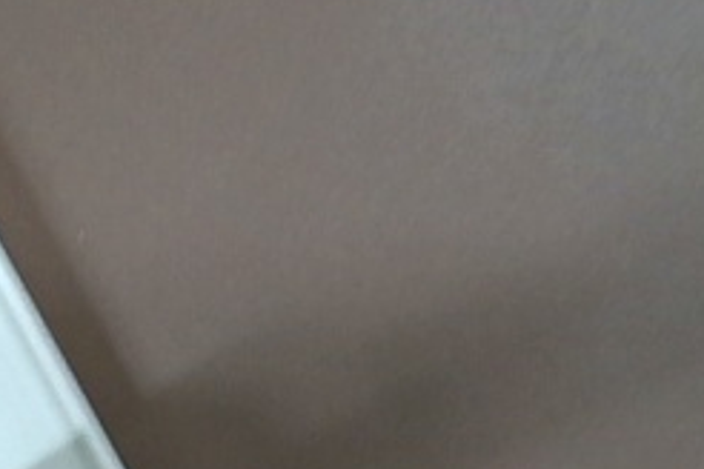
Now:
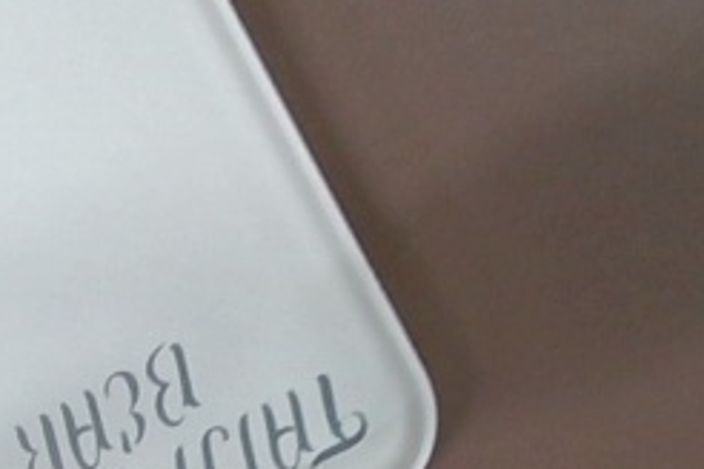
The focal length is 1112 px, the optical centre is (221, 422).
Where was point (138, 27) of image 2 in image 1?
out of view
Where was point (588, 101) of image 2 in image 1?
[480, 427]
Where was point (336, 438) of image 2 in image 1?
out of view
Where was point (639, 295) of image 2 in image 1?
out of view
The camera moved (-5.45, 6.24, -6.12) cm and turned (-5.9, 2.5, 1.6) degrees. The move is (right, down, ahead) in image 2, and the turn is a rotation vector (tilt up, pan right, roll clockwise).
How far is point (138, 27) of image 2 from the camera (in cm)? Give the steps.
Same point in image 1: out of view, so can't triangulate
Estimated depth ≈ 30.4 cm
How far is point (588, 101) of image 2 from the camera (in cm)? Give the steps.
Same point in image 1: (480, 427)
Lens distortion: small
Corrected for the turn = (480, 427) rotated by (5.9, -2.5, -1.6) degrees = (429, 306)
Parallax in y = 306 - 101 = 205 px
Pixels from centre = 306 - 422 = -116 px
Depth = (focal length × move down - pixels from centre × move ahead) / parallax = (1112 × 6.24 - (-116) × (-6.12)) / 205 = (6938.88 - 709.92) / 205 = 6228.96 / 205 = 30.4 cm
